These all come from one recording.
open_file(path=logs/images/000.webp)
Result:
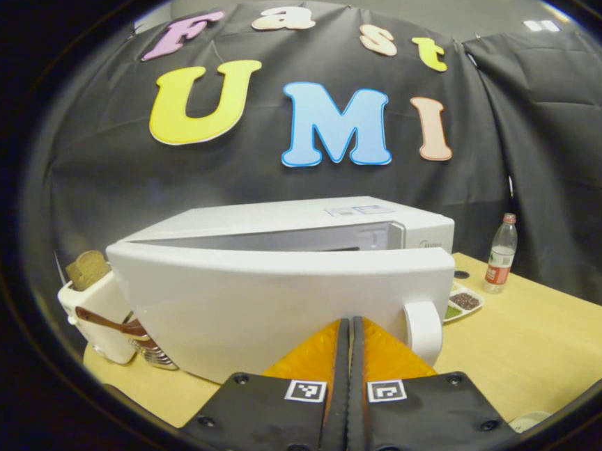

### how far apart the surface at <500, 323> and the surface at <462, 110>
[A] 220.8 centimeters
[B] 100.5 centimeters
[B] 100.5 centimeters

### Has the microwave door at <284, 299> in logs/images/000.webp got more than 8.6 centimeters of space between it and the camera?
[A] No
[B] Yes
[B] Yes

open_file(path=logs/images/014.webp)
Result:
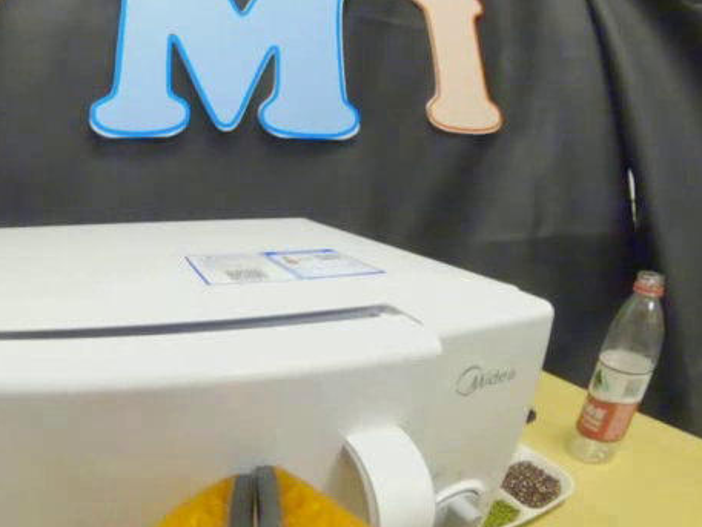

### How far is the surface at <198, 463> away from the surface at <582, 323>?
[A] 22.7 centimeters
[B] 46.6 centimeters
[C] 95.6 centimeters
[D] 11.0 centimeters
[C] 95.6 centimeters

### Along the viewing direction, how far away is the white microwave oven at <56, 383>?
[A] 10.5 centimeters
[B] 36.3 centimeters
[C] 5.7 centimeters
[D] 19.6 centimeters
[A] 10.5 centimeters

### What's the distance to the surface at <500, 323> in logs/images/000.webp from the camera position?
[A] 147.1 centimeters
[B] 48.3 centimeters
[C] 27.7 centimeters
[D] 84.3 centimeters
[C] 27.7 centimeters

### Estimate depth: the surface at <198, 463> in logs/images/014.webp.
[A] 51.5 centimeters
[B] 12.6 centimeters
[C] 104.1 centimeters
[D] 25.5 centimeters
[B] 12.6 centimeters

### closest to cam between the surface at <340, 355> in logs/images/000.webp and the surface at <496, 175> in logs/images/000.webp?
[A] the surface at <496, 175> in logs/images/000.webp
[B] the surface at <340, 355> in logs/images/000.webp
[B] the surface at <340, 355> in logs/images/000.webp

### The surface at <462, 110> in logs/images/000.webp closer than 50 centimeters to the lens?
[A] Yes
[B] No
[B] No

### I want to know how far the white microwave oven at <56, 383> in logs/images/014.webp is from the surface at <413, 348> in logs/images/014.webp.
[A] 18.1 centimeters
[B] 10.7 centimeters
[B] 10.7 centimeters

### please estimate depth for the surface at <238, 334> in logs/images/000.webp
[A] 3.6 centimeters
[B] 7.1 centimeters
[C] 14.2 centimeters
[C] 14.2 centimeters

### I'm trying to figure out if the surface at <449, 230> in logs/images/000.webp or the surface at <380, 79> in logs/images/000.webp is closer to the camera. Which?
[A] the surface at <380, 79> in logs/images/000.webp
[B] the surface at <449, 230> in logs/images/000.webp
[B] the surface at <449, 230> in logs/images/000.webp

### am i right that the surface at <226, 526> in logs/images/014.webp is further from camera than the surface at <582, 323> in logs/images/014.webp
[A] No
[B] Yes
[A] No

